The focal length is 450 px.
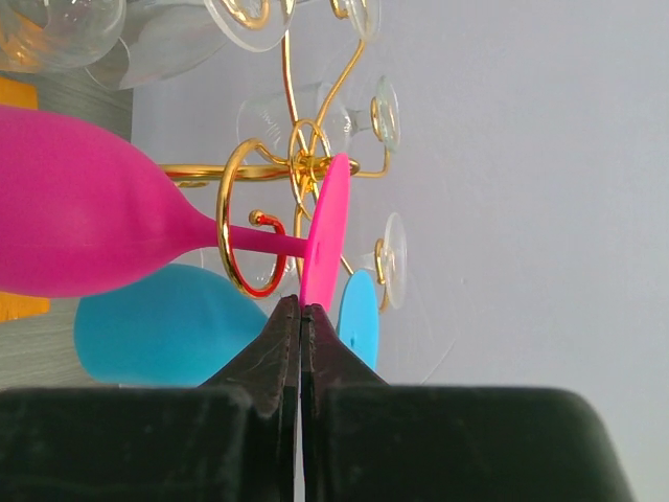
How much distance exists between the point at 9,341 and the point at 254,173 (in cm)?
31.8

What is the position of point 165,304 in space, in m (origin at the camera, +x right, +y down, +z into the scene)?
(-0.098, 0.031, 0.255)

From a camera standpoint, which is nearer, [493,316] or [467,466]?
[467,466]

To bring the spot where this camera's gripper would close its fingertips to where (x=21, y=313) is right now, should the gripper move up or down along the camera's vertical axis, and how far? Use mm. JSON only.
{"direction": "down", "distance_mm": 39}

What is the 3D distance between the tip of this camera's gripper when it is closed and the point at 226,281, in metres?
0.143

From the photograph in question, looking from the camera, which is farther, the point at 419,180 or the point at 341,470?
the point at 419,180

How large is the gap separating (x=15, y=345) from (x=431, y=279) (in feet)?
1.321

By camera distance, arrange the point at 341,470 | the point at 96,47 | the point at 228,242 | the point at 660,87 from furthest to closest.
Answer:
the point at 660,87 → the point at 96,47 → the point at 228,242 → the point at 341,470

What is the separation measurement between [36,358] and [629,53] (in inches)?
24.13

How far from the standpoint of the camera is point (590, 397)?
0.406m

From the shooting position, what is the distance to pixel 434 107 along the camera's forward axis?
1.506 ft

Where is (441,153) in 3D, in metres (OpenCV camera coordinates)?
(0.106, -0.097, 0.456)

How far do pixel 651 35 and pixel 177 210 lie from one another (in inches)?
17.11

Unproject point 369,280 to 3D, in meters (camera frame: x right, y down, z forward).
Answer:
(0.020, 0.017, 0.263)

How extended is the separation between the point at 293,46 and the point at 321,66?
0.145 ft

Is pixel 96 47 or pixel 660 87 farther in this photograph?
pixel 660 87

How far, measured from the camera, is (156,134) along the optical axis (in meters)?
0.556

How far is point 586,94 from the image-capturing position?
1.357 ft

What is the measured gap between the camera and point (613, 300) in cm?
40.2

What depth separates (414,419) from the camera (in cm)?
3.3

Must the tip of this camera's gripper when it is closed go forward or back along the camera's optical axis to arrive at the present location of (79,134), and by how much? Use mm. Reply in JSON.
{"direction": "forward", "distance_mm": 27}

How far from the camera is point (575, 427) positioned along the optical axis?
1.31 inches

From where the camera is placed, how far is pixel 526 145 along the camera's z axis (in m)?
0.429

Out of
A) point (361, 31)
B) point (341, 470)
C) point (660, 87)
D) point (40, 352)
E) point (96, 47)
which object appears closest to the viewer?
point (341, 470)

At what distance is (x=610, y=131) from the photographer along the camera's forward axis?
15.99 inches

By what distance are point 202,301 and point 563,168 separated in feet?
1.119

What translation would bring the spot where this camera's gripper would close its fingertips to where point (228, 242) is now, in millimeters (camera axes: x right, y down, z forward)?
(-25, -20, 3)
